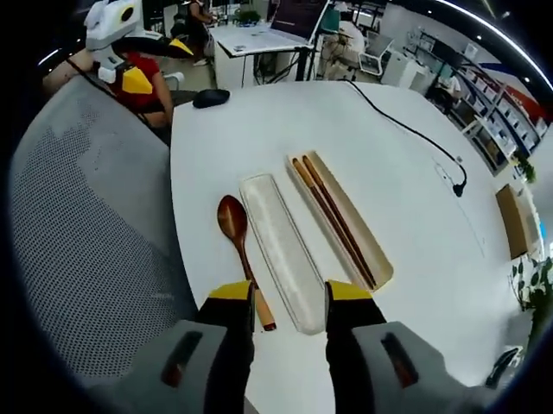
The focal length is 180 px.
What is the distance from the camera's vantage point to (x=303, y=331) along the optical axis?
0.182 metres

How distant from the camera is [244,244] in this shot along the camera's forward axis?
0.230m

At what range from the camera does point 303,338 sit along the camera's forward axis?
6.99 inches

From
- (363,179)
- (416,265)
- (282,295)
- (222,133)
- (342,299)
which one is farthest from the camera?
(222,133)

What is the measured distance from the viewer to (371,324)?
0.062 m

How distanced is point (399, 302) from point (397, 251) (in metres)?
0.082

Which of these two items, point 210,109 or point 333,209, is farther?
point 210,109

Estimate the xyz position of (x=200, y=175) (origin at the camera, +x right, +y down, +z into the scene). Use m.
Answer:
(-0.143, -0.047, 0.284)

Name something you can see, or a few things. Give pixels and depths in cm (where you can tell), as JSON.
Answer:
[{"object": "brown wooden spoon", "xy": [237, 237], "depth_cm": 22.8}, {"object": "black cable", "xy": [405, 125]}, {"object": "pale wooden case tray", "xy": [362, 234], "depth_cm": 23.9}, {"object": "white round table", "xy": [415, 216], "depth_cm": 27.9}, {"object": "dark mouse", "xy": [211, 97], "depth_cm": 38.1}]

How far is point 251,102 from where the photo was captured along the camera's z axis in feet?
1.348

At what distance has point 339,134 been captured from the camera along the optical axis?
14.50 inches

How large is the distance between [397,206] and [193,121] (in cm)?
46.7

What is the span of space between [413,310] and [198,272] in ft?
1.053

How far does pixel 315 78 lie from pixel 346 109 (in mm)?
2007

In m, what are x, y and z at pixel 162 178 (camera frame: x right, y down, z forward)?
(-0.222, -0.044, 0.276)

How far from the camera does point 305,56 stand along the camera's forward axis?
1.876 ft

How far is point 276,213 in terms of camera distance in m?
0.260

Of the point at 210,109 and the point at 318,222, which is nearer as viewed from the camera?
the point at 318,222
